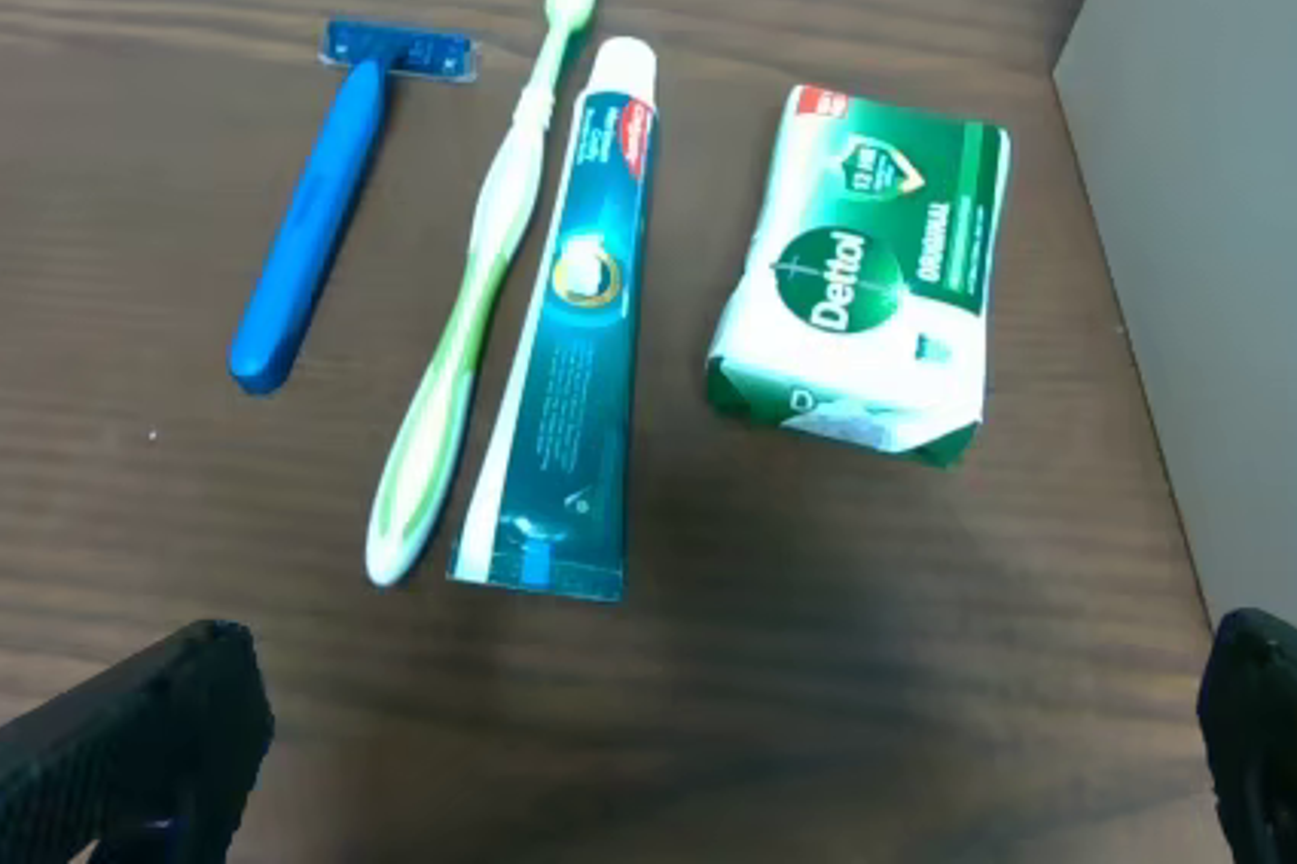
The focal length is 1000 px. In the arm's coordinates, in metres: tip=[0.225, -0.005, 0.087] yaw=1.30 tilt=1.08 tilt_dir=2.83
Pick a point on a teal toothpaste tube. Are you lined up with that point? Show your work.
Teal toothpaste tube: at (541, 541)
Going straight down, the gripper lands at: (662, 829)
Offset right in the image ≈ -0.026 m
Offset up in the image ≈ 0.050 m
Image right, in the arm's axes = (cos(yaw), sin(yaw)) = (cos(1.30), sin(1.30)) = (0.267, 0.964)
Image up, in the arm's axes = (-sin(yaw), cos(yaw)) = (-0.964, 0.267)
Move = offset right × image right + offset up × image up = -0.026 × (0.267, 0.964) + 0.050 × (-0.964, 0.267) = (-0.055, -0.012) m
Goal = tip + move = (0.225, -0.005) + (-0.055, -0.012) = (0.170, -0.017) m
Distance to move = √((-0.055)² + (-0.012)²) = 0.056 m
Lined up (within 0.02 m)? 0.056 ≥ 0.02, so no
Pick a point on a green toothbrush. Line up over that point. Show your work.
Green toothbrush: at (419, 465)
Going straight down, the gripper lands at: (662, 829)
Offset right in the image ≈ -0.052 m
Offset up in the image ≈ 0.065 m
Image right, in the arm's axes = (cos(yaw), sin(yaw)) = (cos(1.30), sin(1.30)) = (0.267, 0.964)
Image up, in the arm's axes = (-sin(yaw), cos(yaw)) = (-0.964, 0.267)
Move = offset right × image right + offset up × image up = -0.052 × (0.267, 0.964) + 0.065 × (-0.964, 0.267) = (-0.077, -0.033) m
Goal = tip + move = (0.225, -0.005) + (-0.077, -0.033) = (0.148, -0.038) m
Distance to move = √((-0.077)² + (-0.033)²) = 0.084 m
Lined up already (within 0.02 m)? 0.084 ≥ 0.02, so no
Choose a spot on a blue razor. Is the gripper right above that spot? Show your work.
Blue razor: at (379, 50)
Going straight down, the gripper lands at: (662, 829)
Offset right in the image ≈ -0.085 m
Offset up in the image ≈ 0.191 m
Image right, in the arm's axes = (cos(yaw), sin(yaw)) = (cos(1.30), sin(1.30)) = (0.267, 0.964)
Image up, in the arm's axes = (-sin(yaw), cos(yaw)) = (-0.964, 0.267)
Move = offset right × image right + offset up × image up = -0.085 × (0.267, 0.964) + 0.191 × (-0.964, 0.267) = (-0.207, -0.031) m
Goal = tip + move = (0.225, -0.005) + (-0.207, -0.031) = (0.018, -0.036) m
Distance to move = √((-0.207)² + (-0.031)²) = 0.209 m
Lined up (within 0.02 m)? 0.209 ≥ 0.02, so no
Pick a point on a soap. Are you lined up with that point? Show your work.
Soap: at (846, 349)
Going straight down, the gripper lands at: (662, 829)
Offset right in the image ≈ 0.033 m
Offset up in the image ≈ 0.085 m
Image right, in the arm's axes = (cos(yaw), sin(yaw)) = (cos(1.30), sin(1.30)) = (0.267, 0.964)
Image up, in the arm's axes = (-sin(yaw), cos(yaw)) = (-0.964, 0.267)
Move = offset right × image right + offset up × image up = 0.033 × (0.267, 0.964) + 0.085 × (-0.964, 0.267) = (-0.073, 0.055) m
Goal = tip + move = (0.225, -0.005) + (-0.073, 0.055) = (0.152, 0.050) m
Distance to move = √((-0.073)² + 0.055²) = 0.091 m
Lined up (within 0.02 m)? 0.091 ≥ 0.02, so no
